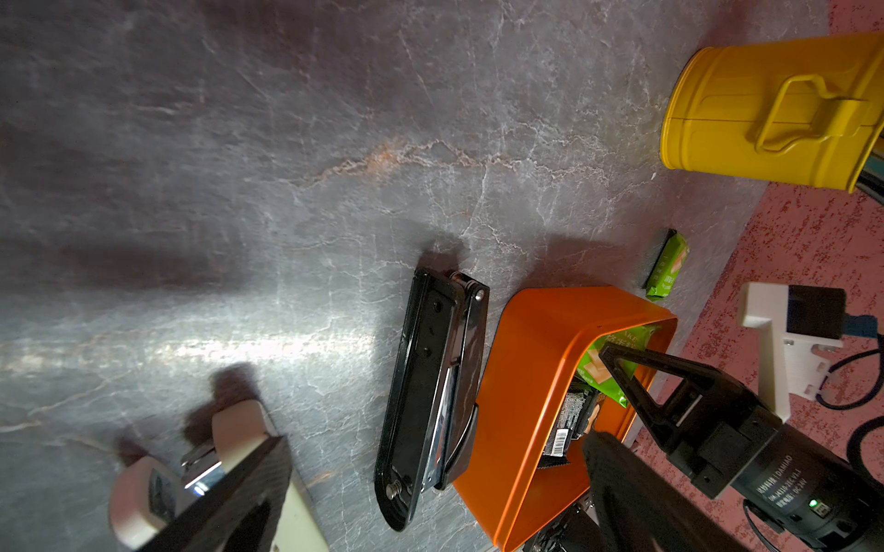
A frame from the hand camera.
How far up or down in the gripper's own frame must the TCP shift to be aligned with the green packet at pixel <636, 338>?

down 3.4 inches

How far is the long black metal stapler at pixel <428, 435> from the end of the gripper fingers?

~3.1 inches

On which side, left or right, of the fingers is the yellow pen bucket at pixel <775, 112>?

right

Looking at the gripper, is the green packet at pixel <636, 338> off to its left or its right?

right

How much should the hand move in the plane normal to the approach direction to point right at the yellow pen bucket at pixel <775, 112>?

right 8.8 inches / up 3.4 inches

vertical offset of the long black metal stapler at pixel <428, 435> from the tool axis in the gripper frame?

down 2.4 inches

